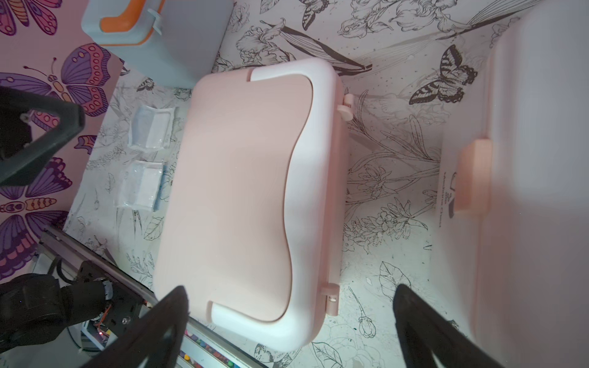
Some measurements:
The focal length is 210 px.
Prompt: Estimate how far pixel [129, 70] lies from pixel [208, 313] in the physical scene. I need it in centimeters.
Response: 65.3cm

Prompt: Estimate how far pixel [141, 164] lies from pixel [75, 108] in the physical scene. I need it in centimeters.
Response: 35.1cm

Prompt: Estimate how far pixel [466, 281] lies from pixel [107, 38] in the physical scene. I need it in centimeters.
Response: 52.6cm

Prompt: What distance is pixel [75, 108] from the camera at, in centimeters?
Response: 13.7cm

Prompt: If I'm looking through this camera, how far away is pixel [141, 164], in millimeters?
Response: 443mm

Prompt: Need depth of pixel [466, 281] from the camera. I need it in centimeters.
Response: 14.1cm

